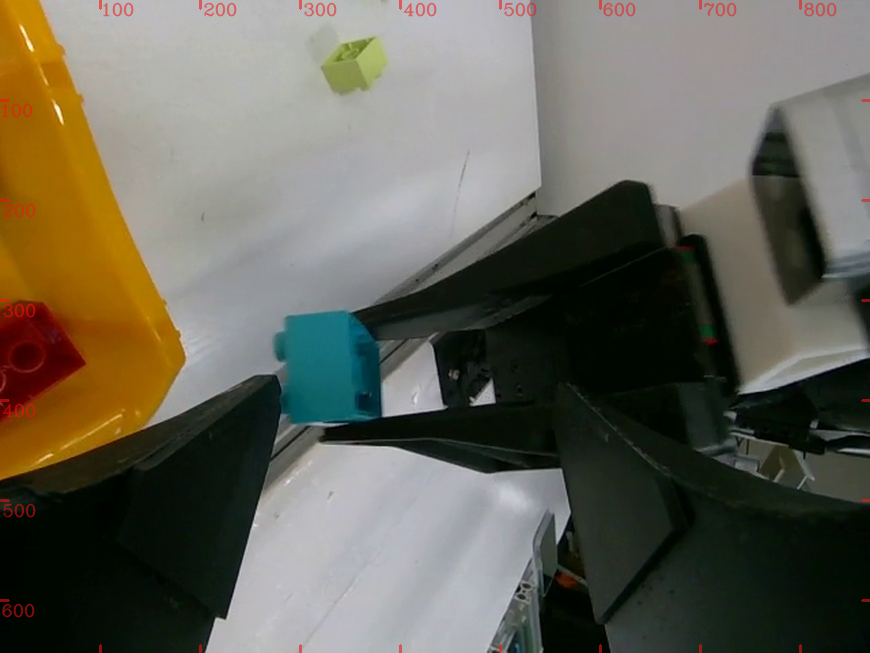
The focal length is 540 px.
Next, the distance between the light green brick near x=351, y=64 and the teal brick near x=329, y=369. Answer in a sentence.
My estimate is 26.9 cm.

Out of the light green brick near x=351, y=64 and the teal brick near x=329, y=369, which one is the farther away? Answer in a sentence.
The light green brick is farther.

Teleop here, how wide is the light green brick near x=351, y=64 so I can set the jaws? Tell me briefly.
About 4.4 cm across.

